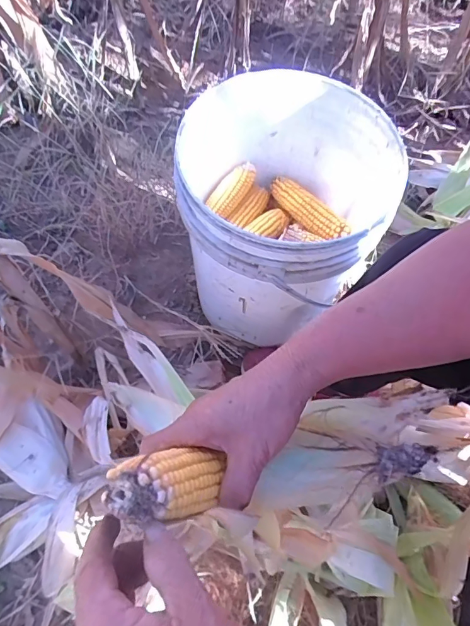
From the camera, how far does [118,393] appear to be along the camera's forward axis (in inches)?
17.56

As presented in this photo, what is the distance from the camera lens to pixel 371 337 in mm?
300

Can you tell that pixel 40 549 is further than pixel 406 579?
Yes

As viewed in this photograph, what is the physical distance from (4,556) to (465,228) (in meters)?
0.753

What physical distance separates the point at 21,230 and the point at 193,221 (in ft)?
1.999

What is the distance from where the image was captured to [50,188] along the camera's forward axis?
94.7 cm

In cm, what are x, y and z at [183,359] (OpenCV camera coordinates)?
(-9.9, 9.1, 83.0)

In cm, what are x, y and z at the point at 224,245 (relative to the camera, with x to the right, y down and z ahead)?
(-1.3, -8.4, 53.4)

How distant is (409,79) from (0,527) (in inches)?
49.61

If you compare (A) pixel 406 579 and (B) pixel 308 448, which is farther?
(A) pixel 406 579

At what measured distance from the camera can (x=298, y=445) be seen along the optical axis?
354 millimetres

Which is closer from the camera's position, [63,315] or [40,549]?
[40,549]

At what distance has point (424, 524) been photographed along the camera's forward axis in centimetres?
59.4

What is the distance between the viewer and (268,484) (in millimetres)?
340

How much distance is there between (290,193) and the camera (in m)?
0.744

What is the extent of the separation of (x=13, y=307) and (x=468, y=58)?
44.00 inches

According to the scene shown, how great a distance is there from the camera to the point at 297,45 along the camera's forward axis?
3.992 ft

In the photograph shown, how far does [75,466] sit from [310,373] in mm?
543

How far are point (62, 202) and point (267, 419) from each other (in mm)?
836

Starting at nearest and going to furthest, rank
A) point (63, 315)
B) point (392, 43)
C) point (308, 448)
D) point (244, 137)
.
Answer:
1. point (308, 448)
2. point (244, 137)
3. point (63, 315)
4. point (392, 43)

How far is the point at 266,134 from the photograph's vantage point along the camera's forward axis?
0.709 metres

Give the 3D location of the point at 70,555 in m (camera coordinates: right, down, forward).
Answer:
(-0.249, 0.367, 0.650)

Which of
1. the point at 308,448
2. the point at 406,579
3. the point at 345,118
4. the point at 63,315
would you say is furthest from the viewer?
the point at 63,315
